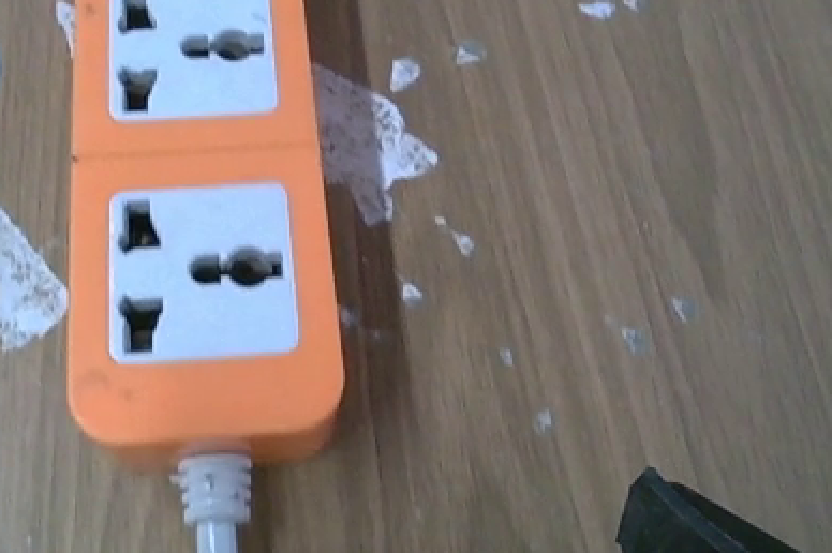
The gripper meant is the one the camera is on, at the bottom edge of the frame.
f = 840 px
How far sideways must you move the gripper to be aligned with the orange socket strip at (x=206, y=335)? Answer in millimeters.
16 mm left
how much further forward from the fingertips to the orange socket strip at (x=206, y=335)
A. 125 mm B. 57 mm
B
